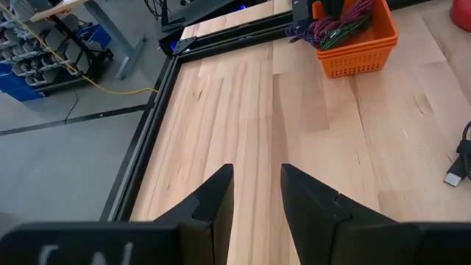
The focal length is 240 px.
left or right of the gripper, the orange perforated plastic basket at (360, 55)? right
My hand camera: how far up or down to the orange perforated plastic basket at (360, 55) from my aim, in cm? up by 4.5
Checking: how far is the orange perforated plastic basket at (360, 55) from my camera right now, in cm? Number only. 36.8
